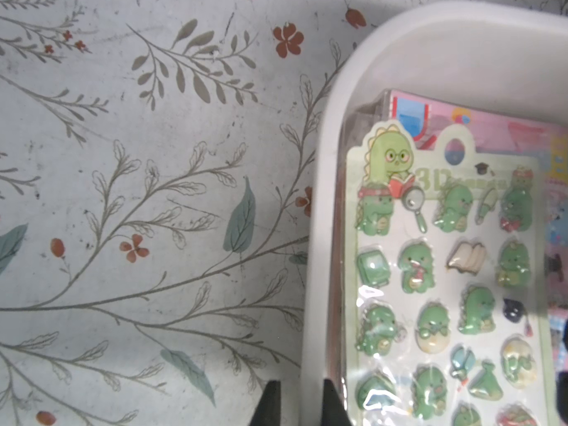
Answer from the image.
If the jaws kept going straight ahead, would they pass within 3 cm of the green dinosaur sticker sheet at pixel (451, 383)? No
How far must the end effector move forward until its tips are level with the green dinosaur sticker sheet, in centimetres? About 1.3 cm
